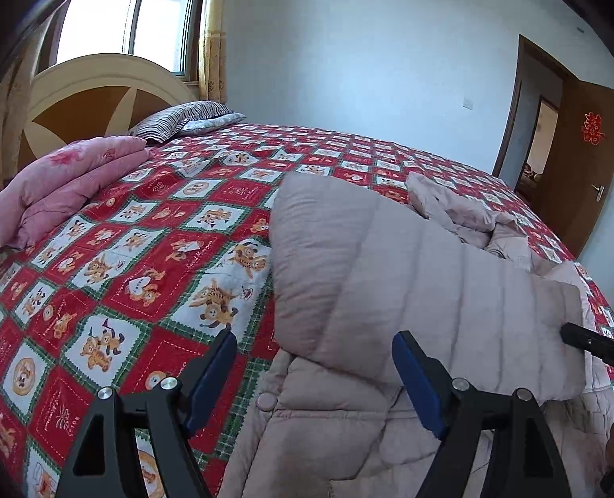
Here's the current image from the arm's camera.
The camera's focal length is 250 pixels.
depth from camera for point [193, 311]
21.3 centimetres.

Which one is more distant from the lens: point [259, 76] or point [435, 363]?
Point [259, 76].

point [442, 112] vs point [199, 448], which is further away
Point [442, 112].

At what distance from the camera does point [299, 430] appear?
11.7 centimetres.

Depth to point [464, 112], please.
157.9 centimetres.

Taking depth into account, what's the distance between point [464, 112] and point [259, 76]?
183.8 centimetres.

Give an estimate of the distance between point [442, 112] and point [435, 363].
229.6 centimetres.

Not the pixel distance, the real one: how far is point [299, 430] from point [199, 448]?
8.1 centimetres.

